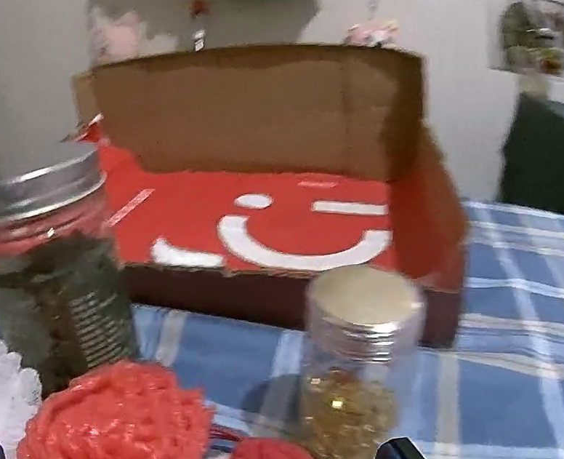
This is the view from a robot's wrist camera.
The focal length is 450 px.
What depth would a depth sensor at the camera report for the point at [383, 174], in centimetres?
roughly 45.7 cm

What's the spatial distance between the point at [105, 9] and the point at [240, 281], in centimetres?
roughly 133.4 cm

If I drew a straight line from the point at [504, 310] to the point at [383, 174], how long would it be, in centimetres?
roughly 22.2 cm

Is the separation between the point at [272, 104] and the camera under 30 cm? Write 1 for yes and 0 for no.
0

